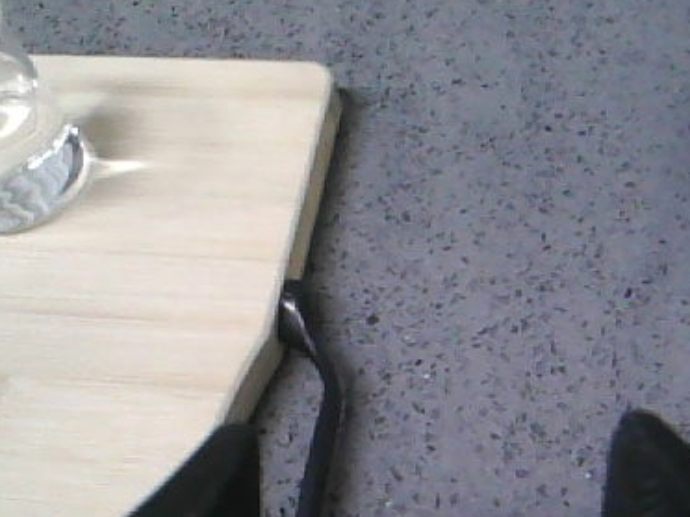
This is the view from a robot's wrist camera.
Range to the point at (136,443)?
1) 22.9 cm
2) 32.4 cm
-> 1) 22.9 cm
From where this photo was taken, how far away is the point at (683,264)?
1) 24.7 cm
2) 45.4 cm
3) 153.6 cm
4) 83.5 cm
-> 1) 24.7 cm
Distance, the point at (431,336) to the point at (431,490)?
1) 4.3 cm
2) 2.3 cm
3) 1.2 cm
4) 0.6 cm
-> 1) 4.3 cm
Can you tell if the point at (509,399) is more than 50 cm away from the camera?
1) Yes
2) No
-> 2) No
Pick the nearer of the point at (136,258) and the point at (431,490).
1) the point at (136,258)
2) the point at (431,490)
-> 2) the point at (431,490)
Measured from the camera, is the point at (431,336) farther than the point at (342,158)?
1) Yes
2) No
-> 2) No
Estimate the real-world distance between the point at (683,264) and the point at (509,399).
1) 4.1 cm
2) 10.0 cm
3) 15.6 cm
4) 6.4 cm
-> 4) 6.4 cm
